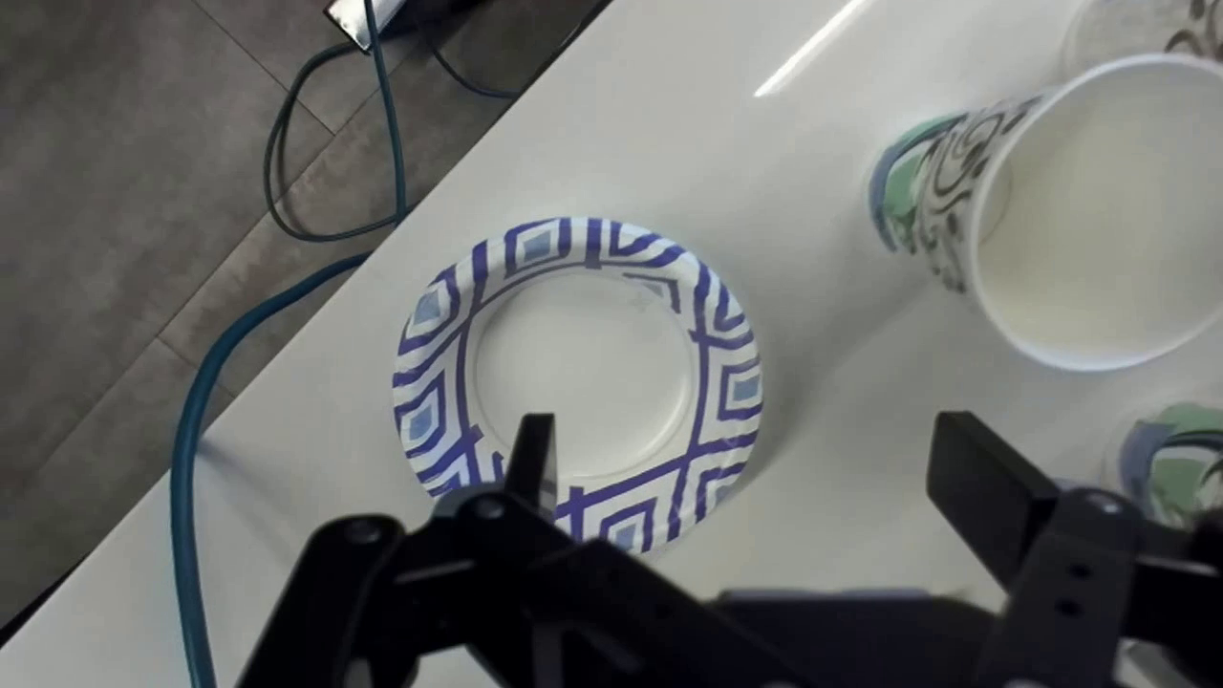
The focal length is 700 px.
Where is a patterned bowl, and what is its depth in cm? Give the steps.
Location: (579, 323)
Opposite edges: (407, 323), (757, 428)
Span in the image = √((757 − 407)² + (428 − 323)²) = 365 px
Actual span ≈ 15.0 cm
Distance from the camera = focal length × actual span ÷ span in the image = 700 × 15.0 ÷ 365 = 28.8 cm
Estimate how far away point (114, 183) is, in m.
1.09
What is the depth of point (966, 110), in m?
0.29
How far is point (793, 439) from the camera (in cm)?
33.5
